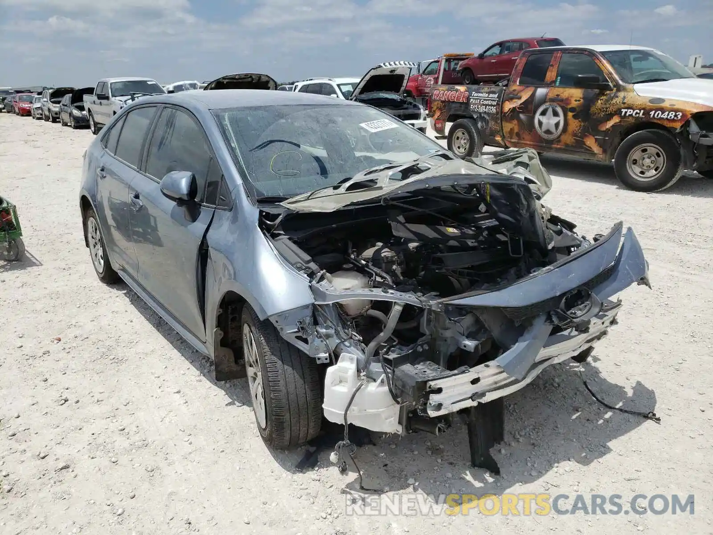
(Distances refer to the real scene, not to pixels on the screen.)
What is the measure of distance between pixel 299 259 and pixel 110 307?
9.76 ft

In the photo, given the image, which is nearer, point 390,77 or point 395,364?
point 395,364

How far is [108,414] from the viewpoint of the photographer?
340 centimetres

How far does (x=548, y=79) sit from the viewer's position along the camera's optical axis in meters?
9.41

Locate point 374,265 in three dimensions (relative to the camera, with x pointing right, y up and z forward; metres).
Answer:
(0.09, 0.01, 2.90)

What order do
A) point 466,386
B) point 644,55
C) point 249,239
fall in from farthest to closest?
1. point 644,55
2. point 249,239
3. point 466,386

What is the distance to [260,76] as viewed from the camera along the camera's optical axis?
11.2 m

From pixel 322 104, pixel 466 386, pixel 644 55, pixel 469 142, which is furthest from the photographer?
pixel 469 142

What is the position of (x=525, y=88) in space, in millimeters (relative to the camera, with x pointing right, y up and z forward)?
(2959, 3139, 9688)

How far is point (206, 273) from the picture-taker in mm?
3193

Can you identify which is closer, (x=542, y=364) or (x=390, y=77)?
(x=542, y=364)

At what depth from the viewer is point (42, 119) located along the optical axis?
31.2 metres

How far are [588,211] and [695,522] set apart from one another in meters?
5.42

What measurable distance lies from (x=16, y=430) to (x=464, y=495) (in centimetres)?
260

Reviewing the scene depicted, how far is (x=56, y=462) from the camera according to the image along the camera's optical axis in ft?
9.82

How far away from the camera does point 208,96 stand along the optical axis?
3.88 meters

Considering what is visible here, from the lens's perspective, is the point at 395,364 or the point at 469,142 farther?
the point at 469,142

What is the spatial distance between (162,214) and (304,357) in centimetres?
155

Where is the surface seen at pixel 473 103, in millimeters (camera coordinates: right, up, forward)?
(2266, 3169, 10656)

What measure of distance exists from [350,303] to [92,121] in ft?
68.3

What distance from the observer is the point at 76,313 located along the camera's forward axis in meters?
4.86

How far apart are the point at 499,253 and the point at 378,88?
35.3 feet

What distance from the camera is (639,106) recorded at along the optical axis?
26.5 feet
